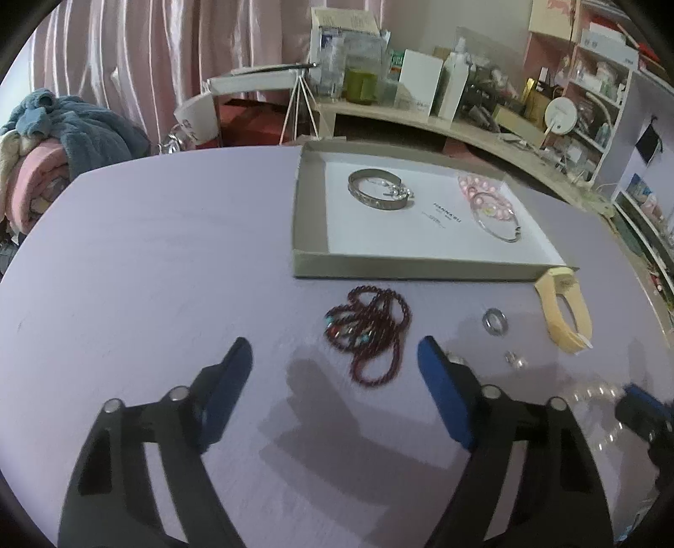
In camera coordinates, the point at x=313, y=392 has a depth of 129 millimetres.
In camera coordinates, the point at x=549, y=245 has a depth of 231 millimetres.
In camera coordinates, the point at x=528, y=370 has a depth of 142 millimetres.
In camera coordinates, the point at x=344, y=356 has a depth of 144 millimetres.
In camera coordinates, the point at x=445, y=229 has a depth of 230 millimetres.
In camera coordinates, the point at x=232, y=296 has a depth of 163 millimetres.
